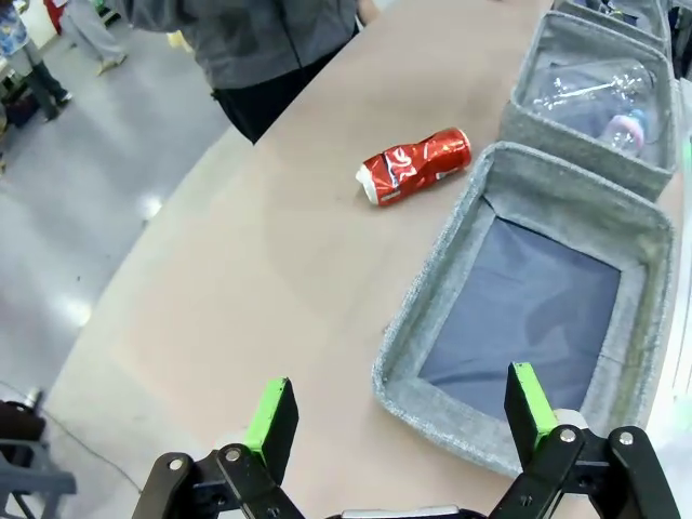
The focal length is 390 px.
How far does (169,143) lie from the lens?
79.56 inches

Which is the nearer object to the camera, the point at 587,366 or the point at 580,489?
the point at 580,489

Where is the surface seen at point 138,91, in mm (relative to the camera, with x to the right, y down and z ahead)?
(-1615, -1414, 2391)

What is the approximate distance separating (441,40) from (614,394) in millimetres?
600

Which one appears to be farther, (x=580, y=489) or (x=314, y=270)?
(x=314, y=270)

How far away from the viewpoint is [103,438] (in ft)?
4.307

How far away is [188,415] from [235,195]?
11.23 inches

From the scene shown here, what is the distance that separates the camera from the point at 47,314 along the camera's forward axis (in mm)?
1628

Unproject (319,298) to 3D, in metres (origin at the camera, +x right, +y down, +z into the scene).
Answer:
(-0.037, 0.021, 0.414)

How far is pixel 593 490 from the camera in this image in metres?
0.086

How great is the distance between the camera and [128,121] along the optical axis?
222.9cm

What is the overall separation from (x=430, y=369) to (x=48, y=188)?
2.914 meters

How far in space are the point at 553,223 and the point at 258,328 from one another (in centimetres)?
34.4

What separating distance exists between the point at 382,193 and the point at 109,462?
1584mm

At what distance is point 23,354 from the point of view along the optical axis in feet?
5.077

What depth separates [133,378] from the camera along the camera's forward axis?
408mm

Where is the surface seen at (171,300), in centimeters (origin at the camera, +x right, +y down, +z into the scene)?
(-22.4, 2.5, 44.4)

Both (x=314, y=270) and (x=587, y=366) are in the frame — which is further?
(x=314, y=270)

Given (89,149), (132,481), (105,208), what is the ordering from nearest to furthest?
(132,481) < (105,208) < (89,149)

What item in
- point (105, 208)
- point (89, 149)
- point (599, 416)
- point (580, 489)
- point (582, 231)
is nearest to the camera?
point (580, 489)

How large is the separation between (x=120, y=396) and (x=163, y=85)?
7.057 feet

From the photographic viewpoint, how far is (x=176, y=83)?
2.323 metres

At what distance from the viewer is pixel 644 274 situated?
0.346 metres
